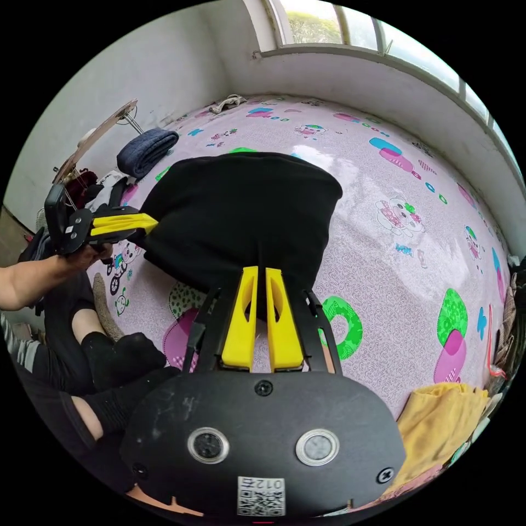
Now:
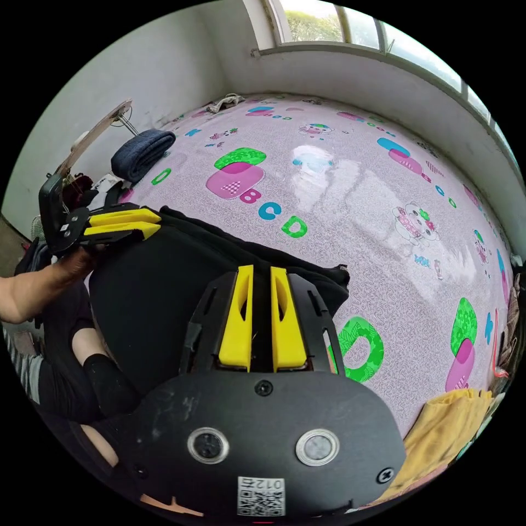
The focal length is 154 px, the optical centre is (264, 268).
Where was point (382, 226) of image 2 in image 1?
[363, 217]
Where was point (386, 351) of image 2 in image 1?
[364, 331]
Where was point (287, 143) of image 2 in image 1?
[281, 143]
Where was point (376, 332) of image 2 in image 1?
[354, 312]
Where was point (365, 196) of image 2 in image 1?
[349, 190]
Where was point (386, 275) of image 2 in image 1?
[364, 260]
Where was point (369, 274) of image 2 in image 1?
[348, 258]
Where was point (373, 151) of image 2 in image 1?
[364, 150]
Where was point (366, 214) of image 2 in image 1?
[349, 206]
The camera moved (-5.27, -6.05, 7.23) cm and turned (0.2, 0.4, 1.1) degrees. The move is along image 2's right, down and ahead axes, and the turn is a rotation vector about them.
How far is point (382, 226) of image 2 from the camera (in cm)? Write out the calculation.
In image 1: (363, 217)
Lens distortion: too large to triangulate
Depth by eye ~ 51.5 cm
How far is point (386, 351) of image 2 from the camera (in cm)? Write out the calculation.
In image 1: (364, 331)
Lens distortion: too large to triangulate
Depth by eye ~ 36.4 cm
